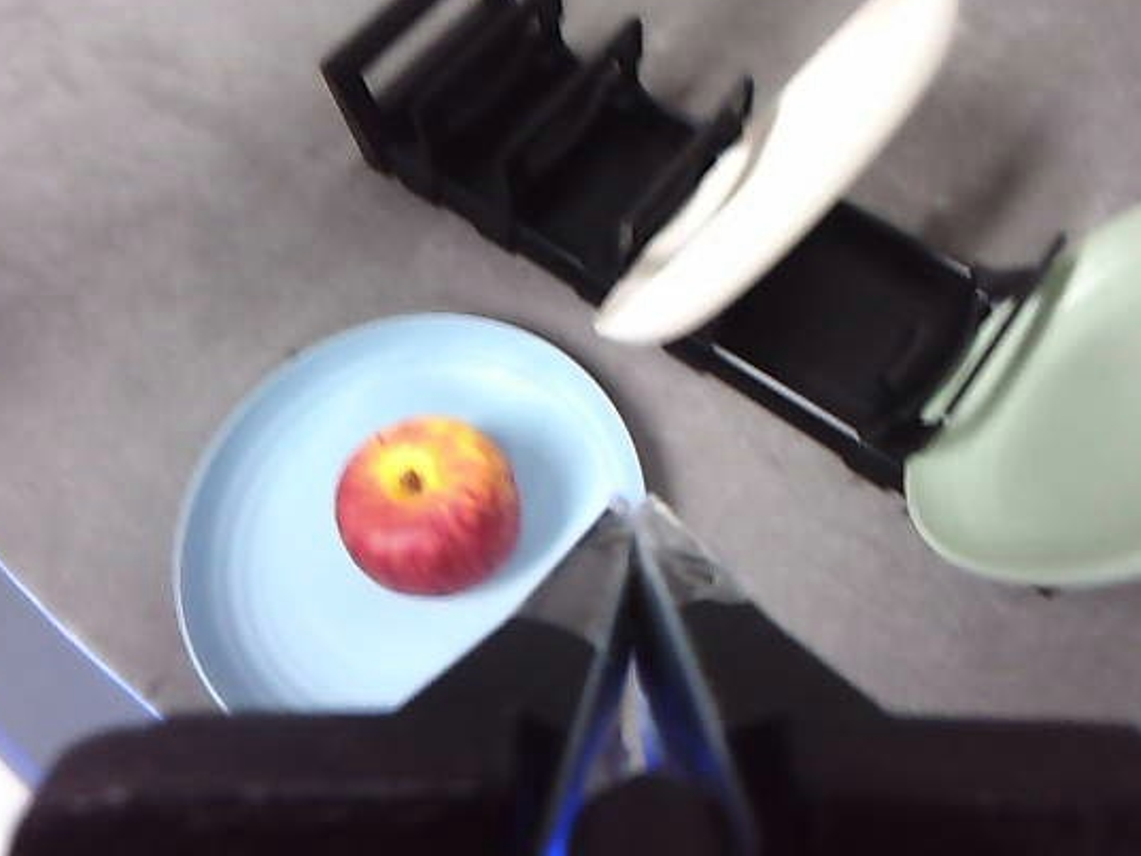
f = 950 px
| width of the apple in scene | 70mm |
